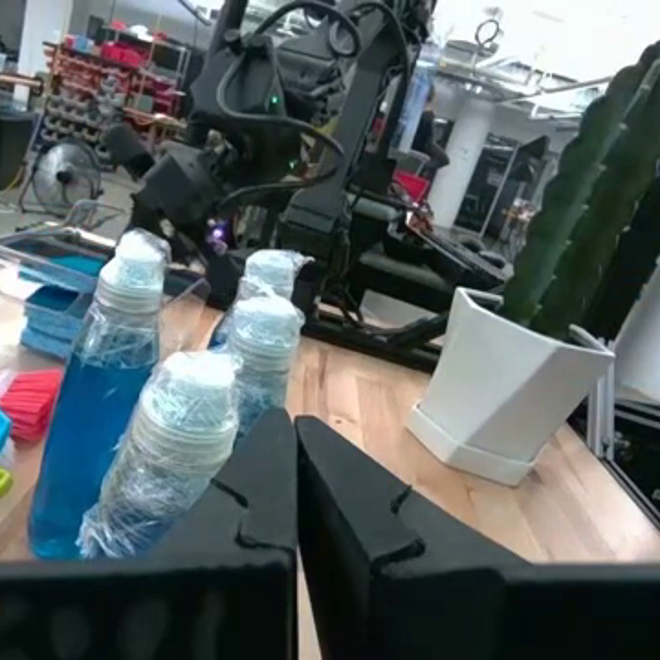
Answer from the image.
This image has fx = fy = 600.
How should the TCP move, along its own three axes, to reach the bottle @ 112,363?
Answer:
7.5cm left; 5.5cm down; 16.8cm forward
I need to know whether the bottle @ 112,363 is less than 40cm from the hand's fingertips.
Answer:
yes
